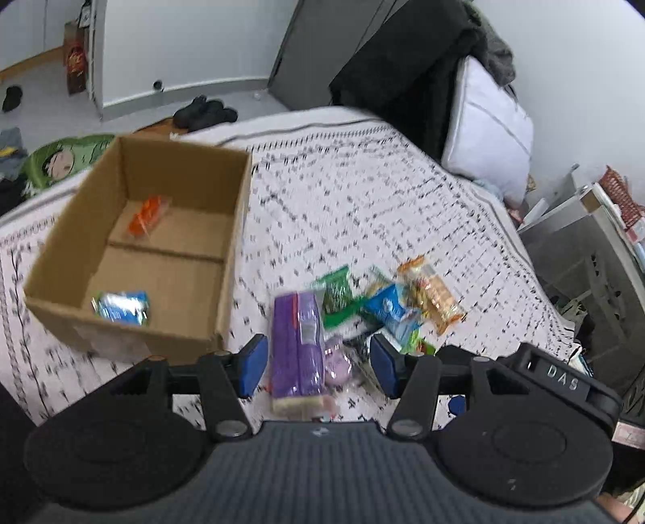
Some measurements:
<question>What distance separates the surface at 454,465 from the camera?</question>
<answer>The distance between the lens and the surface at 454,465 is 4.5cm.</answer>
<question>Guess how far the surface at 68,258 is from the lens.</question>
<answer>Judging by eye, the surface at 68,258 is 18.9cm from the camera.</answer>
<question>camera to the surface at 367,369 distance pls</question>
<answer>The range from the camera to the surface at 367,369 is 26.7cm.</answer>
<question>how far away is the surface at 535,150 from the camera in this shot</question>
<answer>The estimated depth of the surface at 535,150 from the camera is 73.0cm.</answer>
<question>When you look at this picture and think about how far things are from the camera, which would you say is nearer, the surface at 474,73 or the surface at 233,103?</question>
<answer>Of the surface at 474,73 and the surface at 233,103, the camera is closer to the surface at 474,73.</answer>
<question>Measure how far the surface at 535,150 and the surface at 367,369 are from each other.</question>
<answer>The direct distance between the surface at 535,150 and the surface at 367,369 works out to 93.3cm.</answer>
